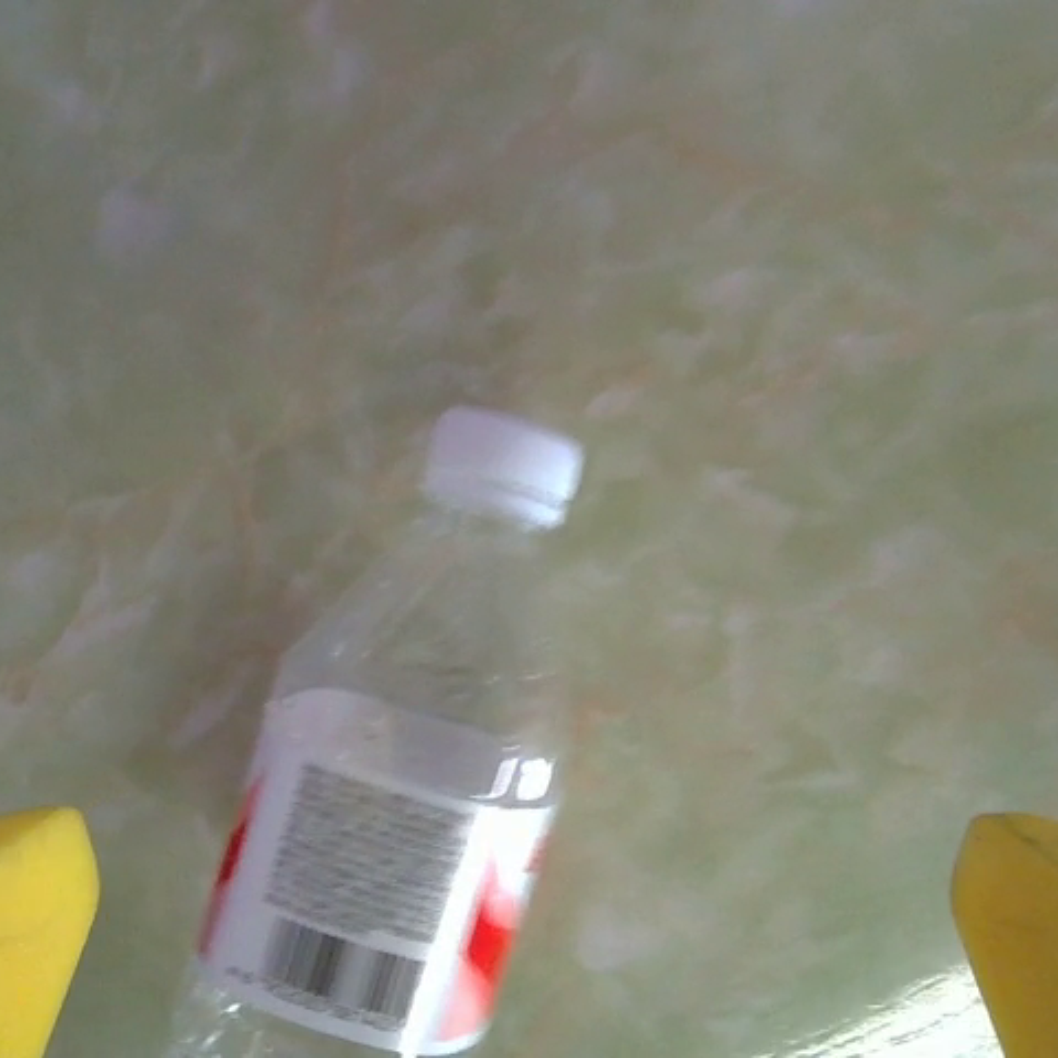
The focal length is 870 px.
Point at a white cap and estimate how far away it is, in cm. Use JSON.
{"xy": [494, 463], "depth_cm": 17.5}
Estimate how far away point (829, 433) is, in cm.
21.6
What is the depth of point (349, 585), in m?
0.220
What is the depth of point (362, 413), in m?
0.221
